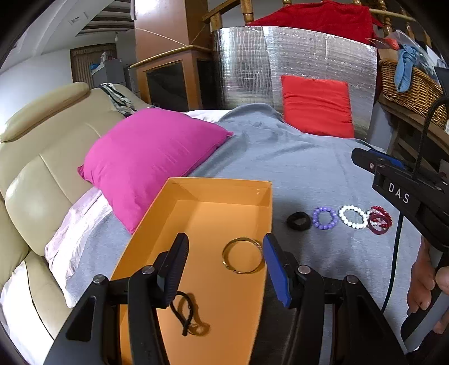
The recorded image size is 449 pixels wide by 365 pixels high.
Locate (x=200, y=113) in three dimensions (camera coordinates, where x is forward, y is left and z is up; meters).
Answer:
(0.722, 0.107, 0.364)

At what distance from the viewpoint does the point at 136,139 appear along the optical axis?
15.04 inches

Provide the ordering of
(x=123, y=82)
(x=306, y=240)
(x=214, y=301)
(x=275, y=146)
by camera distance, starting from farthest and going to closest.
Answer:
(x=123, y=82) > (x=275, y=146) > (x=306, y=240) > (x=214, y=301)

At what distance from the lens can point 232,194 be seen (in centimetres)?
32.1

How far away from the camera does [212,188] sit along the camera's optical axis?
0.32 metres

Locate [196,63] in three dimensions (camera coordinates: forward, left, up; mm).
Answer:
(725, 150, 695)

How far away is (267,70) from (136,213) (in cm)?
99.4

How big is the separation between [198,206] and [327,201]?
274 millimetres

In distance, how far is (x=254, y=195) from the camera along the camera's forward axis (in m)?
0.31

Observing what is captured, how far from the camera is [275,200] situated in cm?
34.7

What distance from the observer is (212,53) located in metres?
0.80

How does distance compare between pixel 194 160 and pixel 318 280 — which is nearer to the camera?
pixel 318 280

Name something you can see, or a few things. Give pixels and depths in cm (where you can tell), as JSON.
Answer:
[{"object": "red bead bracelet", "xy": [379, 223]}, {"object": "magenta cushion", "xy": [149, 157], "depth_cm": 35.1}, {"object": "silver foil panel", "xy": [295, 62], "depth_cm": 70.3}, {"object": "gold bangle", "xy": [243, 256]}, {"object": "purple bead bracelet", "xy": [324, 218]}, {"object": "wicker basket", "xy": [424, 92]}]

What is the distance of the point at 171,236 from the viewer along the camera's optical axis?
29.2cm

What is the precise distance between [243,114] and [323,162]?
0.36 meters

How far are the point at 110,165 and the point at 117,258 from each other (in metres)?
0.21

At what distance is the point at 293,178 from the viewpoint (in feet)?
1.31

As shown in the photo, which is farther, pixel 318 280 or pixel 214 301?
pixel 214 301
